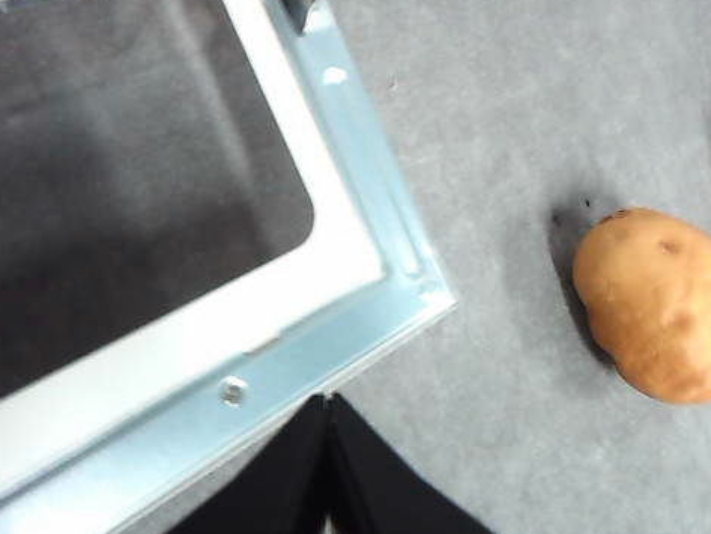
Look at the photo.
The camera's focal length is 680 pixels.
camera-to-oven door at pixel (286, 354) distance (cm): 19.8
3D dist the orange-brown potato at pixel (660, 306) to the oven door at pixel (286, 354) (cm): 17.7
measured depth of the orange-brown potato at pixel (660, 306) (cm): 29.4
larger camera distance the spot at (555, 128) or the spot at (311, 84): spot at (555, 128)
